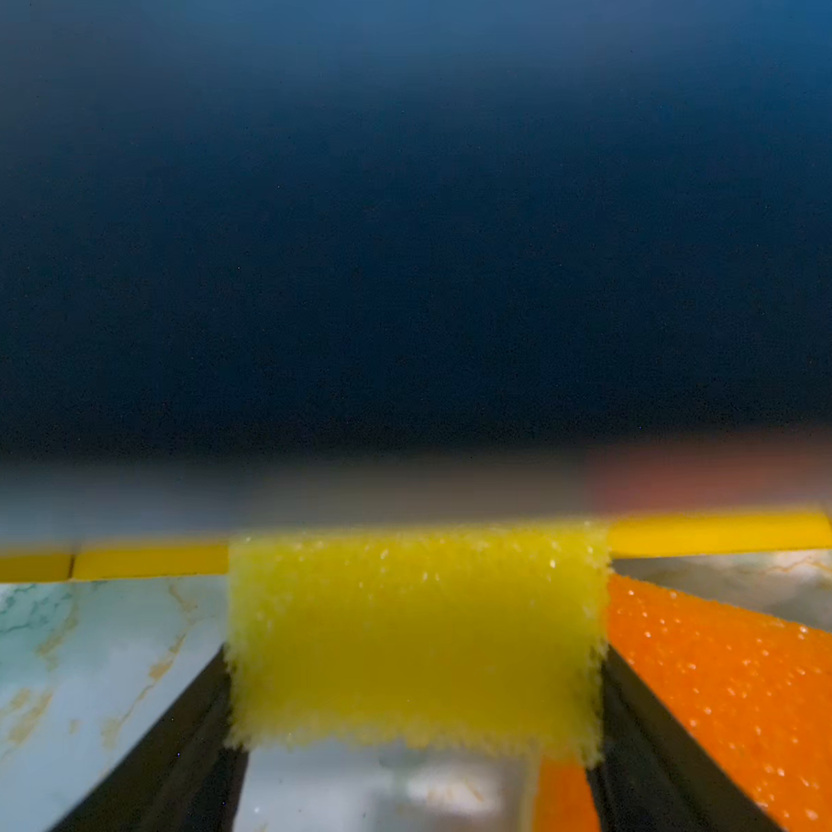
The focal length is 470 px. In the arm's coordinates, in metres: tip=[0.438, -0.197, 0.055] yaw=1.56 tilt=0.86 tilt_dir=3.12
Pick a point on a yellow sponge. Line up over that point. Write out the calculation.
Yellow sponge: at (415, 620)
Spot straight below the gripper: (407, 654)
Gap right in the picture ≈ 0.001 m
Gap up in the picture ≈ 0.007 m
Picture right, in the arm's axes = (cos(yaw), sin(yaw)) = (cos(1.56), sin(1.56)) = (0.011, 1.000)
Picture up, in the arm's axes = (-sin(yaw), cos(yaw)) = (-1.000, 0.011)
Move = gap right × picture right + gap up × picture up = 0.001 × (0.011, 1.000) + 0.007 × (-1.000, 0.011) = (-0.007, 0.001) m
Goal = tip + move = (0.438, -0.197) + (-0.007, 0.001) = (0.431, -0.196) m
Length of the move = √((-0.007)² + 0.001²) = 0.007 m
Lined up to begin with (within 0.02 m)? 0.007 < 0.02, so yes
